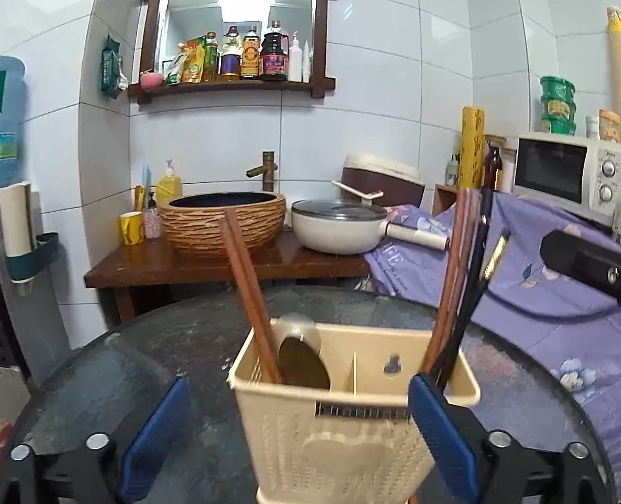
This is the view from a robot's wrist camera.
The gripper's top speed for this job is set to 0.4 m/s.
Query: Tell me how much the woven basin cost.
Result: Can't tell from the photo.
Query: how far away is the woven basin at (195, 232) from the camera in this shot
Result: About 30.3 inches.
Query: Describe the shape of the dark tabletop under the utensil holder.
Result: The tabletop is round.
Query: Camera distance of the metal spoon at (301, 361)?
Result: About 7.7 inches.
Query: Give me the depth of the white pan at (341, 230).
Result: About 32.1 inches.
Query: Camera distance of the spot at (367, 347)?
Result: About 8.3 inches.
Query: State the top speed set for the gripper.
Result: 0.4 m/s
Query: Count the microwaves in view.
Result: There is one microwave.
